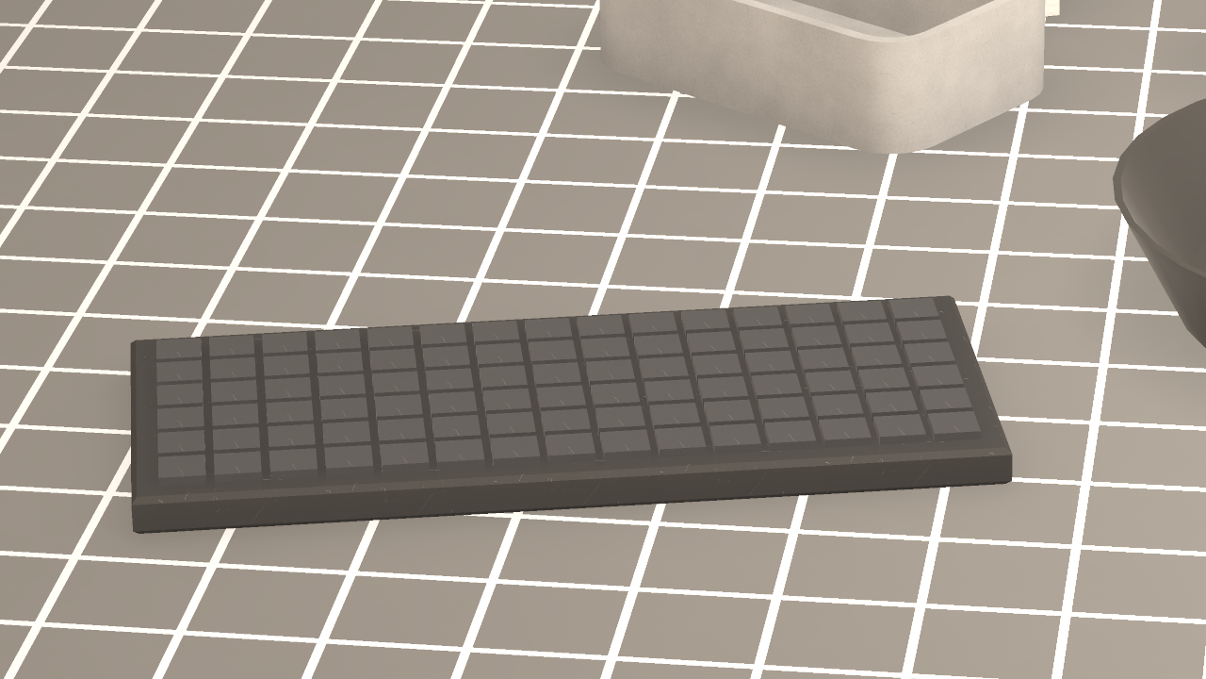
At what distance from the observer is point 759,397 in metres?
1.709

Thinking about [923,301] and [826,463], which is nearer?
[826,463]

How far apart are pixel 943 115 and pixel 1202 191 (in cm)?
13.5

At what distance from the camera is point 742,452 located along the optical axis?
1.675 metres

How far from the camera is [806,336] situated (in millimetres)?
1752

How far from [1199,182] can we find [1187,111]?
0.028 metres

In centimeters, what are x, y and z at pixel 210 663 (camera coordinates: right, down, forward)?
(-12.7, 10.4, 157.5)

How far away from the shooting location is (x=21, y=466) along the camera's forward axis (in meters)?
1.707

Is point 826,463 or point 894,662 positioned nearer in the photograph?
point 894,662

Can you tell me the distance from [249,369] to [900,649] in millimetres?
288

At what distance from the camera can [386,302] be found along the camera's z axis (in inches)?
71.89

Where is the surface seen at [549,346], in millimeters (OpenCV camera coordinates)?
(-19, 3, 1748)

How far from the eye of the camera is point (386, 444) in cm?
167.9

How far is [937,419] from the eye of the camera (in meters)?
1.689

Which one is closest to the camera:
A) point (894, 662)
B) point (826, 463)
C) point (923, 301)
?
point (894, 662)

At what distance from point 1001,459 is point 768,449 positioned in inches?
3.14

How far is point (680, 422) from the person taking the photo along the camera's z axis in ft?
5.546

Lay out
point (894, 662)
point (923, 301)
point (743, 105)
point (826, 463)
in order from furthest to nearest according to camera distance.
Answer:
point (743, 105), point (923, 301), point (826, 463), point (894, 662)

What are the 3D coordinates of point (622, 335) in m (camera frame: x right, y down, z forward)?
(0.007, -0.002, 1.757)

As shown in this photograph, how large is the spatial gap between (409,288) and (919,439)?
247mm

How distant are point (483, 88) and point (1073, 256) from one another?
29.0 cm

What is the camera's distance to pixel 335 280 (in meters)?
1.845
